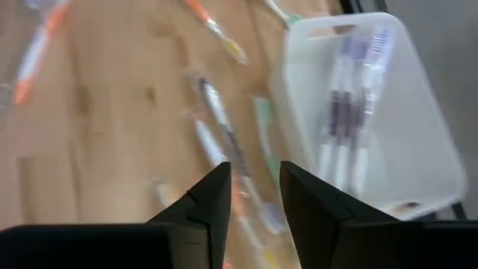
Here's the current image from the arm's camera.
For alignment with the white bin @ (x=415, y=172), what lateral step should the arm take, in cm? It's 17.8 centimetres right.
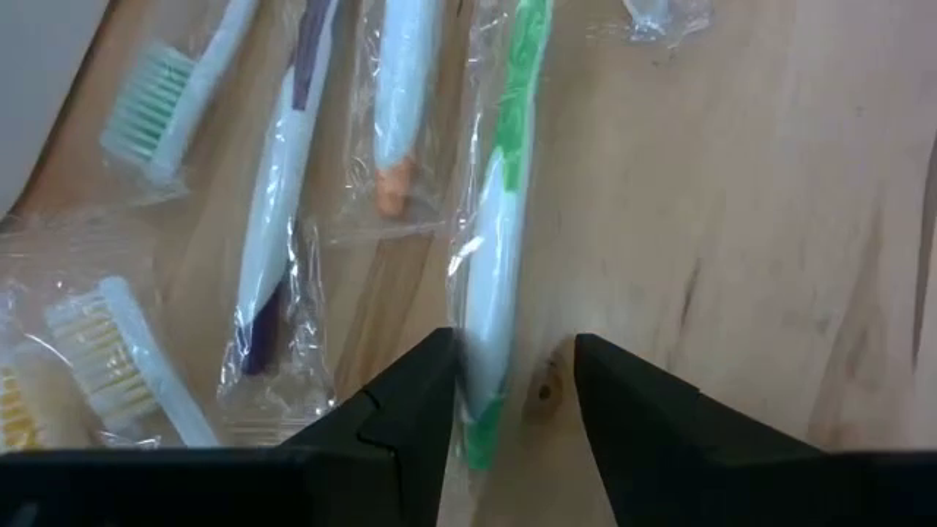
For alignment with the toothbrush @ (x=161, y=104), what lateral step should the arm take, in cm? It's 8.1 centimetres left.
